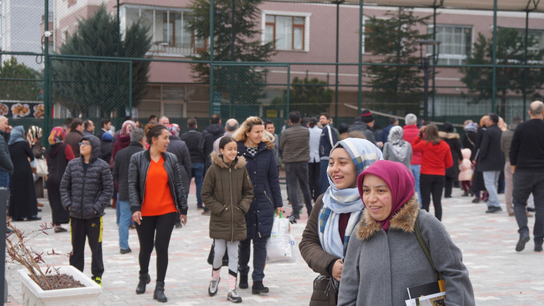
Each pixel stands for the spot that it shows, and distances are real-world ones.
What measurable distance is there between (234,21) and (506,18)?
12.2 metres

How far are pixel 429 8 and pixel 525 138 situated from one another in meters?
14.4

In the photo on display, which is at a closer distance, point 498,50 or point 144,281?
point 144,281

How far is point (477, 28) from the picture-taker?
32250 millimetres

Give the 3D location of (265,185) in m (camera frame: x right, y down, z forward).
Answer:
(-0.08, 0.38, 7.55)

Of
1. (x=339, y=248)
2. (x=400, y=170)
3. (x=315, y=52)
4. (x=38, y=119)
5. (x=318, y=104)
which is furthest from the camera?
(x=315, y=52)

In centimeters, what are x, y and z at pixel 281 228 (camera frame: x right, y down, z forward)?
(11, 84, 715)

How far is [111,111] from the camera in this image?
1780cm

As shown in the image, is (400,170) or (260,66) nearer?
(400,170)

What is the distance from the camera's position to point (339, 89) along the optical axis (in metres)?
22.1

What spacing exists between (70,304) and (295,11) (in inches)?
850

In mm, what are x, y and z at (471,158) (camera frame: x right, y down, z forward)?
(5529, 160, 17875)

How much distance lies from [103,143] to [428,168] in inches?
265

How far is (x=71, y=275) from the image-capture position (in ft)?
18.9

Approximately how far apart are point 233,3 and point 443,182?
1161cm

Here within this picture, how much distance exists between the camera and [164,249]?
7.13 meters

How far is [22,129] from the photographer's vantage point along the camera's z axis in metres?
12.8

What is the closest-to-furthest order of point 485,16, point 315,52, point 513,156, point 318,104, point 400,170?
point 400,170
point 513,156
point 318,104
point 315,52
point 485,16

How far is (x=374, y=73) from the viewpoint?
22.1 m

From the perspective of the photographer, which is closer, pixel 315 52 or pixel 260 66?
pixel 260 66

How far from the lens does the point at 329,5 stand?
2228cm

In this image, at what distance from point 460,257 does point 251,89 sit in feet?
50.5

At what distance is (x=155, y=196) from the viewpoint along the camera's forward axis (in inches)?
280
